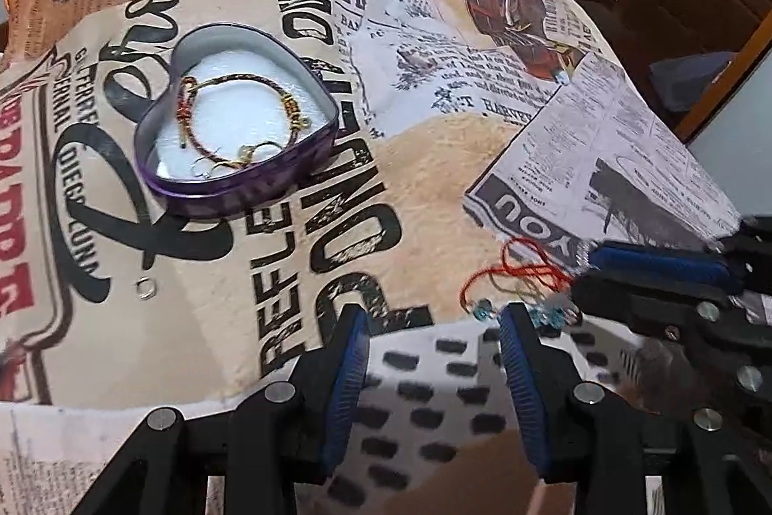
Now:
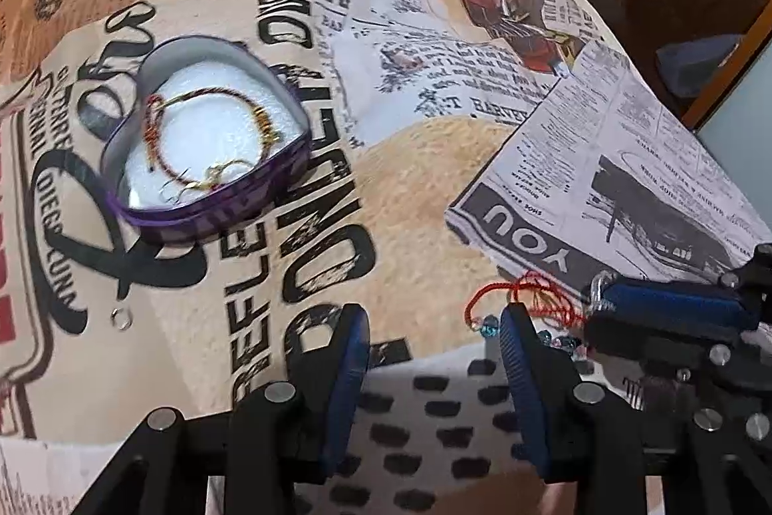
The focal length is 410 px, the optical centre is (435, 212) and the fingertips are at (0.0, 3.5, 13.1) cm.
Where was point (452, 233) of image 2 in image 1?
[468, 216]
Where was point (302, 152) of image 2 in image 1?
[327, 139]
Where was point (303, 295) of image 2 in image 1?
[333, 265]
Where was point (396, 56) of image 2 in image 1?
[412, 57]
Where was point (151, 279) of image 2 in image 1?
[177, 251]
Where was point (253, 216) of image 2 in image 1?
[278, 196]
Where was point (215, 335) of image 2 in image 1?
[242, 304]
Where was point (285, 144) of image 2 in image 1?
[312, 131]
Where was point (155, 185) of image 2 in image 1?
[187, 161]
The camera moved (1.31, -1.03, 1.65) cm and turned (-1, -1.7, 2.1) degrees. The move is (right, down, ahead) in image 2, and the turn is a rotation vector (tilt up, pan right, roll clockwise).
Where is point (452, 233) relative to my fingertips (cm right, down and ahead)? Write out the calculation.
Same point in image 1: (468, 216)
Lens distortion: small
Corrected for the turn = (468, 216) rotated by (1, 1.7, -2.1) degrees = (480, 207)
Shift in x = 480 − 452 = 28 px
Pixels from centre = 480 − 435 = 45 px
Depth = (focal length × move right − pixels from centre × move ahead) ÷ shift = (410 × 1.31 − 45 × 1.65) ÷ 28 = (537.1 − 74.25) ÷ 28 = 462.85 ÷ 28 = 16.5 cm
Right of the camera = (x − centre x) × depth ÷ focal length = (452 − 435) × 16.5 ÷ 410 = 0.7 cm
Down from the camera = (y − centre y) × depth ÷ focal length = (233 − 212) × 16.5 ÷ 410 = 0.8 cm
Offset = (right, down, depth) − fingertips = (0.7, 0.8, 16.5) − (0.0, 3.5, 13.1) = (0.7, -2.7, 3.4) cm
Between the fingers? no
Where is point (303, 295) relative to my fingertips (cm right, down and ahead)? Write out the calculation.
Same point in image 1: (333, 265)
Lens distortion: too large to triangulate
Estimated depth ≈ 13.9 cm
Right of the camera ≈ -4.7 cm
Down from the camera ≈ 3.0 cm
Offset = (right, down, depth) − fingertips = (-4.7, 3.0, 13.9) − (0.0, 3.5, 13.1) = (-4.7, -0.5, 0.8) cm
Between the fingers? maybe
